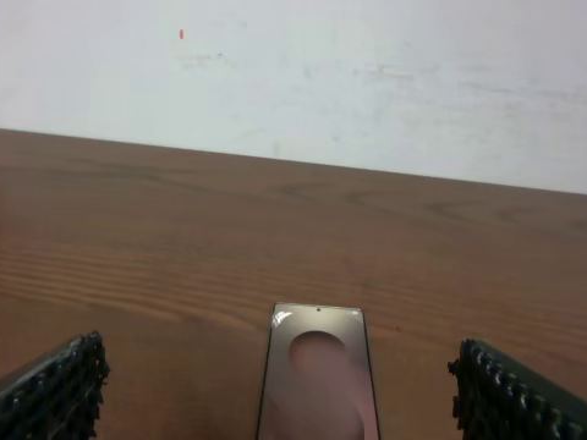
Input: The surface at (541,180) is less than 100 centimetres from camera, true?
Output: Yes
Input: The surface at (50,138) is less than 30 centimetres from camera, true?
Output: No
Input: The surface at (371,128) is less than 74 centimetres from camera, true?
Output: Yes
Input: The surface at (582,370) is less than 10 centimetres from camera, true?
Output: No
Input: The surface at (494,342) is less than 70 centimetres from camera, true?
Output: Yes
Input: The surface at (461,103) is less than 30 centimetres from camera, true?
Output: No
